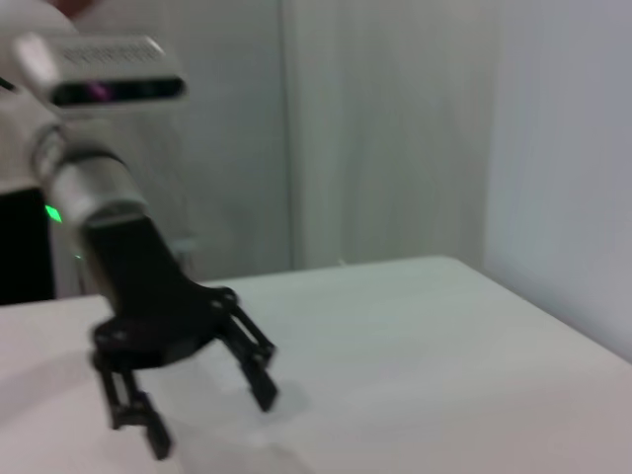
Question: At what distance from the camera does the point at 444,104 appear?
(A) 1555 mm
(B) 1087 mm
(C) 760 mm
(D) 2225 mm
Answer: B

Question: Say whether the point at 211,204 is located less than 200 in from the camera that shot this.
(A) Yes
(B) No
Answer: A

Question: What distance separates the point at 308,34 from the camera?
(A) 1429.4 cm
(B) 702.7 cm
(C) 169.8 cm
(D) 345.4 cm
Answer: C

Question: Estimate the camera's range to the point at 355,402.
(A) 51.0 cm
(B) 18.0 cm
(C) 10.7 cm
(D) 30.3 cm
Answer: A

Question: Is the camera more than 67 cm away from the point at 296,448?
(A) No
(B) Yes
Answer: A

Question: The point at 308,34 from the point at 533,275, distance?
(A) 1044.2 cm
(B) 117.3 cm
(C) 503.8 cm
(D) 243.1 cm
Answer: B

